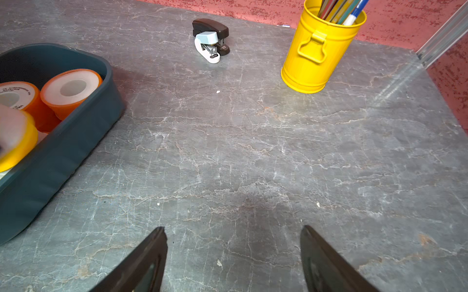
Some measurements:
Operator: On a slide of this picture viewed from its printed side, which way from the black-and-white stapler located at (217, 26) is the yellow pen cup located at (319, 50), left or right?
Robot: right
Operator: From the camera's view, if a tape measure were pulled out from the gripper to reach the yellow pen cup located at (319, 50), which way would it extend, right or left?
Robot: right
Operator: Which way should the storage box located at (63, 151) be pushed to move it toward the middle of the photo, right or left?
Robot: right
